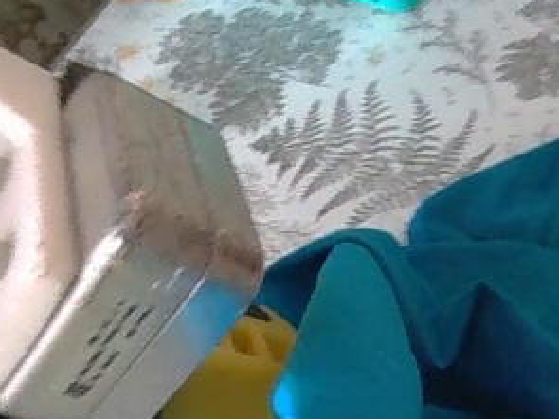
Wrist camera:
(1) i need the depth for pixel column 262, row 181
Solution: Approx. 476 millimeters.
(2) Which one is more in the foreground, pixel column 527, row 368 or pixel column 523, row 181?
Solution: Pixel column 527, row 368.
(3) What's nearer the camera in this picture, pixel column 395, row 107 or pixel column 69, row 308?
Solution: Pixel column 69, row 308.
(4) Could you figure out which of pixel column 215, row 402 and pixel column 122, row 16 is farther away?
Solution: Pixel column 122, row 16.
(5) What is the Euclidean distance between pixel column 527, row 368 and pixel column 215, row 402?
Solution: Approx. 136 millimeters.
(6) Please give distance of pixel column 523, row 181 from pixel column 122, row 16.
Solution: Approx. 378 millimeters.
